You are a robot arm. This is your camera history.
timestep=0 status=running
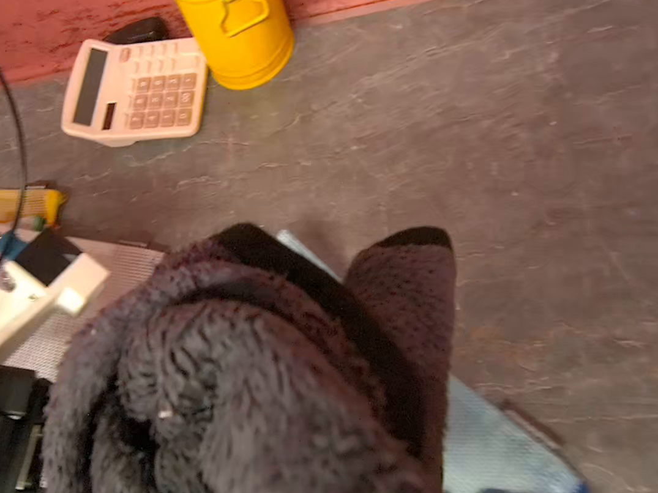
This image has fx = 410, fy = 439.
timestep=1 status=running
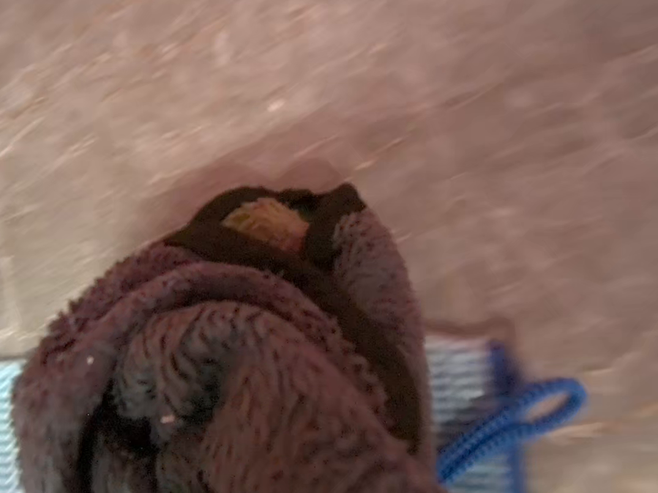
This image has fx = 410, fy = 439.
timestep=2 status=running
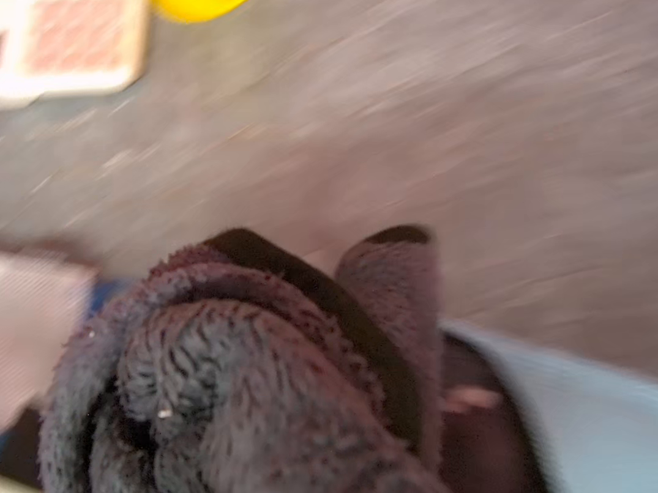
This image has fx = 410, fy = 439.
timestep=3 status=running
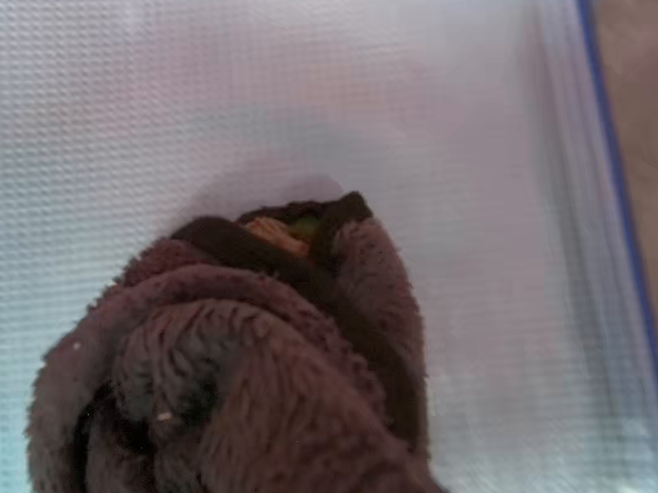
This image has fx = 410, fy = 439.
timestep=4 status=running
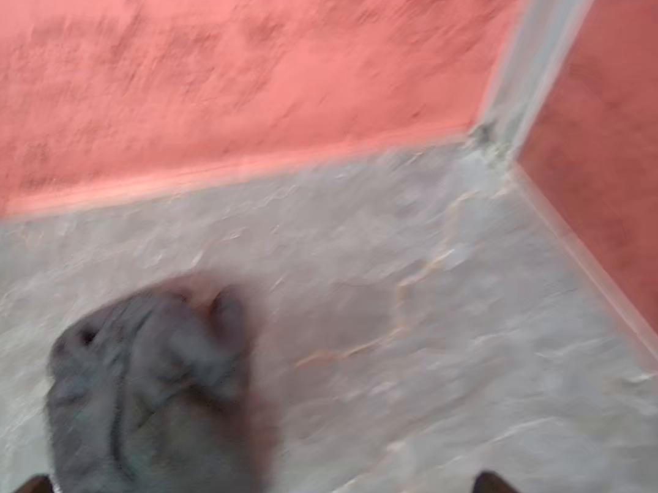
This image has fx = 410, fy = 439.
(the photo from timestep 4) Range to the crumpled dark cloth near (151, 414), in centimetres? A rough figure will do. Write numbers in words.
twenty-two centimetres
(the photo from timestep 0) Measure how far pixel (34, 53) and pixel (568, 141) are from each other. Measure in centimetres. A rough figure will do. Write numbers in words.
sixty centimetres
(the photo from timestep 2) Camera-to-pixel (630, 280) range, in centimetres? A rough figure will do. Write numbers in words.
twenty-one centimetres
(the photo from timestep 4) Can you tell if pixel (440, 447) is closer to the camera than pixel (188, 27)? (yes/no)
yes
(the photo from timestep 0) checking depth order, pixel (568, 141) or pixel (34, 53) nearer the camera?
pixel (568, 141)
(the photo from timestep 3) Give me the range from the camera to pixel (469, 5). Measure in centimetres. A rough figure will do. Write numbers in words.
fourteen centimetres
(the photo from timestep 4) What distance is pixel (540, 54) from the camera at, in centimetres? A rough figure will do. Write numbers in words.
thirty-nine centimetres
